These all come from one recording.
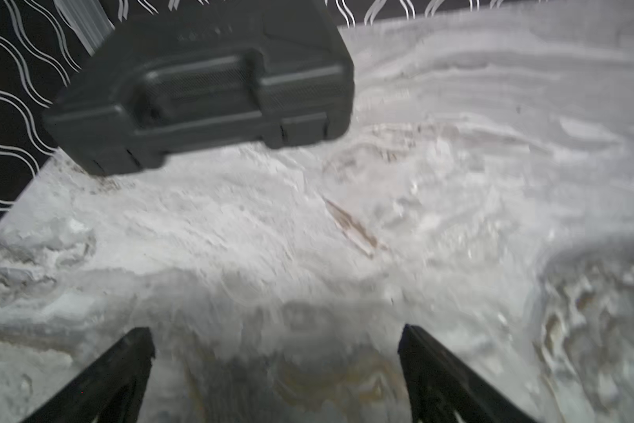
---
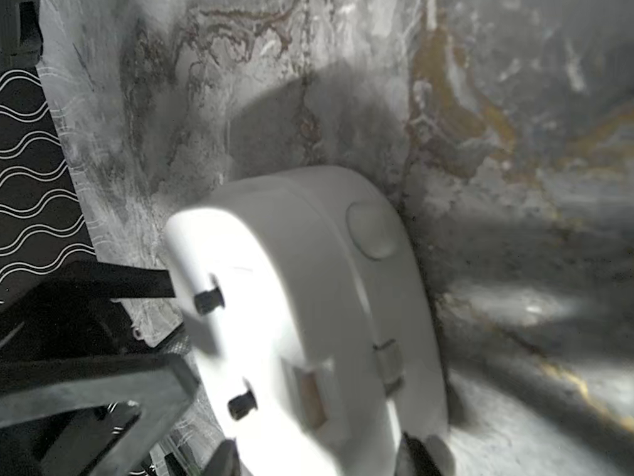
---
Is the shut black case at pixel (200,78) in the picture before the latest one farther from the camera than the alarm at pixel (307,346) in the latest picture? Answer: Yes
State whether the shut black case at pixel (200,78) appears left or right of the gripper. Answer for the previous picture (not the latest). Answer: Left
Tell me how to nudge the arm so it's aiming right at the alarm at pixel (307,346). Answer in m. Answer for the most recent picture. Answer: Left by 0.004m, up by 0.025m
